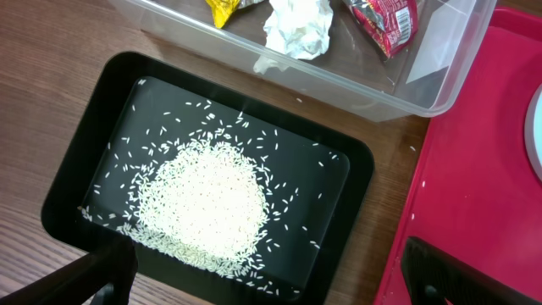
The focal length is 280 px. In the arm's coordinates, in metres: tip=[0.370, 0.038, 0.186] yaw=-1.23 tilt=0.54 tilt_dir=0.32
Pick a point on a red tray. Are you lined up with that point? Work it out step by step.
Red tray: at (472, 211)
Spot straight below the gripper: (267, 201)
Gap right in the picture ≈ 0.220 m
Gap up in the picture ≈ -0.008 m
Picture right, in the arm's axes = (cos(yaw), sin(yaw)) = (cos(-1.23), sin(-1.23)) = (0.334, -0.942)
Picture up, in the arm's axes = (-sin(yaw), cos(yaw)) = (0.942, 0.334)
Move = gap right × picture right + gap up × picture up = 0.220 × (0.334, -0.942) + (-0.008) × (0.942, 0.334) = (0.066, -0.210) m
Goal = tip + move = (0.370, 0.038) + (0.066, -0.210) = (0.436, -0.172) m
Length of the move = √(0.066² + (-0.210)²) = 0.220 m
Lined up (within 0.02 m)? 0.220 ≥ 0.02, so no
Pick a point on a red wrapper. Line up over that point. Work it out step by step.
Red wrapper: at (386, 17)
Spot straight below the gripper: (267, 201)
Gap right in the picture ≈ 0.107 m
Gap up in the picture ≈ 0.174 m
Picture right, in the arm's axes = (cos(yaw), sin(yaw)) = (cos(-1.23), sin(-1.23)) = (0.334, -0.942)
Picture up, in the arm's axes = (-sin(yaw), cos(yaw)) = (0.942, 0.334)
Move = gap right × picture right + gap up × picture up = 0.107 × (0.334, -0.942) + 0.174 × (0.942, 0.334) = (0.200, -0.043) m
Goal = tip + move = (0.370, 0.038) + (0.200, -0.043) = (0.570, -0.005) m
Length of the move = √(0.200² + (-0.043)²) = 0.205 m
Lined up to begin with (within 0.02 m)? 0.205 ≥ 0.02, so no
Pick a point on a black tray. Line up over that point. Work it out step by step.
Black tray: at (300, 266)
Spot straight below the gripper: (267, 201)
Gap right in the picture ≈ 0.035 m
Gap up in the picture ≈ -0.066 m
Picture right, in the arm's axes = (cos(yaw), sin(yaw)) = (cos(-1.23), sin(-1.23)) = (0.334, -0.942)
Picture up, in the arm's axes = (-sin(yaw), cos(yaw)) = (0.942, 0.334)
Move = gap right × picture right + gap up × picture up = 0.035 × (0.334, -0.942) + (-0.066) × (0.942, 0.334) = (-0.050, -0.055) m
Goal = tip + move = (0.370, 0.038) + (-0.050, -0.055) = (0.320, -0.017) m
Length of the move = √((-0.050)² + (-0.055)²) = 0.074 m
Lined up to begin with (within 0.02 m)? 0.074 ≥ 0.02, so no
